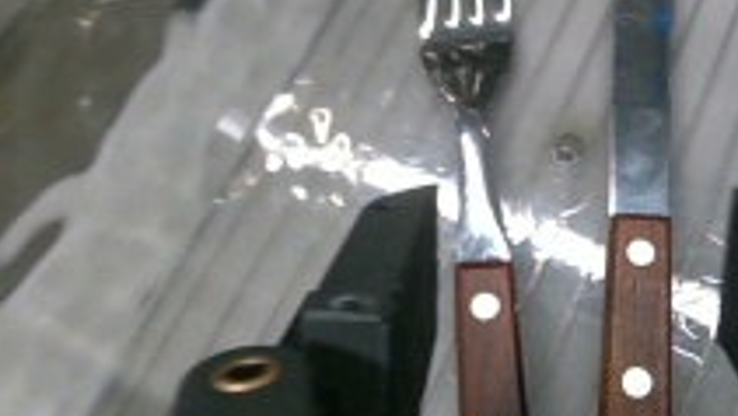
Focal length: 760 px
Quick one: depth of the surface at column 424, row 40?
Depth: 0.196 metres.
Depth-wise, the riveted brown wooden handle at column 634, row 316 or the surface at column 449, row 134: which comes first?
The nearer one is the riveted brown wooden handle at column 634, row 316.
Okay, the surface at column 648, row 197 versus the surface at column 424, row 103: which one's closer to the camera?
The closer one is the surface at column 648, row 197.
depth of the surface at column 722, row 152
0.168 metres or so.
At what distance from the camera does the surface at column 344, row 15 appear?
Depth: 0.206 metres.
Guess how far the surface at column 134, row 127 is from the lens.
I'd say 0.181 metres.
